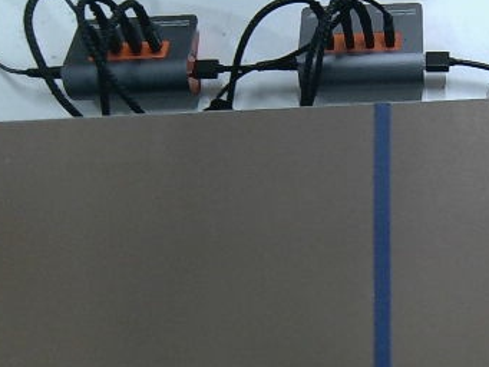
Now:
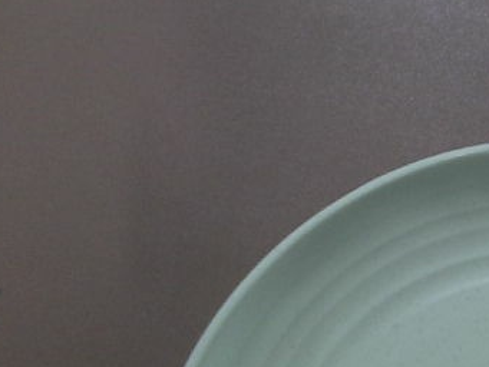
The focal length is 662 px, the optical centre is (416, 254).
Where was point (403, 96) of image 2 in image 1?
out of view
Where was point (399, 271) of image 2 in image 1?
out of view
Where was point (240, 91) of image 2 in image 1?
out of view
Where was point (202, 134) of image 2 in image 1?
out of view
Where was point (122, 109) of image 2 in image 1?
[469, 276]
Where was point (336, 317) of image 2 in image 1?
out of view
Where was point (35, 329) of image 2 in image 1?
out of view
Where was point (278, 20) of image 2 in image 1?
out of view
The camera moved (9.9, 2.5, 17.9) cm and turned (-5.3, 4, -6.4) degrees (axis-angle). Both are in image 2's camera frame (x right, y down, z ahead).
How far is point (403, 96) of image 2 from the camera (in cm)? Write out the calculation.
In image 1: out of view, so can't triangulate
Depth ≈ 22.0 cm
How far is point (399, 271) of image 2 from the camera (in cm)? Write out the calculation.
In image 1: out of view, so can't triangulate
Depth ≈ 20.3 cm
